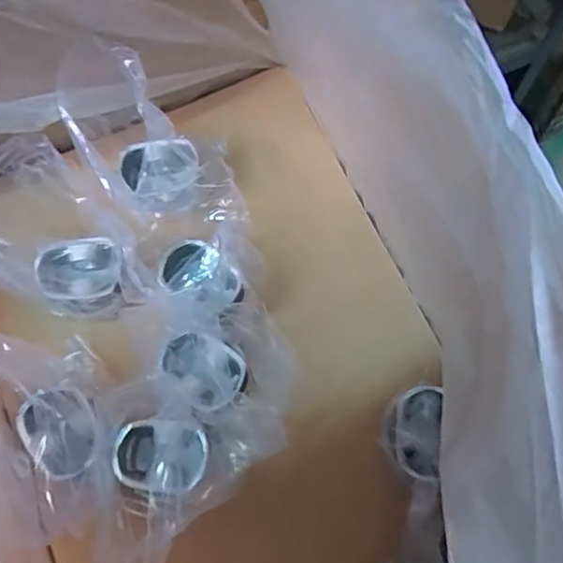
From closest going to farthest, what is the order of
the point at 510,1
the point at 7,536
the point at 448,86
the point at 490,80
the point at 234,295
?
the point at 490,80
the point at 448,86
the point at 7,536
the point at 234,295
the point at 510,1

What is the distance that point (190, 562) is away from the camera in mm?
463

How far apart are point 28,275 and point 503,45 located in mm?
861

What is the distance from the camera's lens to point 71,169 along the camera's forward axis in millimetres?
512

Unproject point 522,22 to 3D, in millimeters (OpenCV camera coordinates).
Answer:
(419, -449, 987)

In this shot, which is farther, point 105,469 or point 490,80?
point 105,469

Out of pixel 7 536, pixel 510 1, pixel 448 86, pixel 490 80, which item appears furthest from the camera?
pixel 510 1

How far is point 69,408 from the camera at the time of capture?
47.2 centimetres

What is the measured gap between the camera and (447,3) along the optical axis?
0.227 metres

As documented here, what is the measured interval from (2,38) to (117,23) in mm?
87

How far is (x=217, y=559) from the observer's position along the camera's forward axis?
0.469 meters

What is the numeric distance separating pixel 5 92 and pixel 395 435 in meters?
0.437

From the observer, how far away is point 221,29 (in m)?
0.524

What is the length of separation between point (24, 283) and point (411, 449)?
1.149ft

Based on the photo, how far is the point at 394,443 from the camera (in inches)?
18.15

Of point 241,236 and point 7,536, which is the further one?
point 241,236

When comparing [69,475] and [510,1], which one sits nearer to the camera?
[69,475]

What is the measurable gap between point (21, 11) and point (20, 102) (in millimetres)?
78

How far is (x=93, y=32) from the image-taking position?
18.89 inches

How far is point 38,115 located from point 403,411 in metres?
0.403

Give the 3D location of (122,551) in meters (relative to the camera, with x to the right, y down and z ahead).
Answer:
(-0.108, 0.184, 0.387)

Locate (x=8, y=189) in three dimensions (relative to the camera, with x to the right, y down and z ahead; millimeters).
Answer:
(-270, -91, 585)

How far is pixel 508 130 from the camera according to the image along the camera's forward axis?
219mm
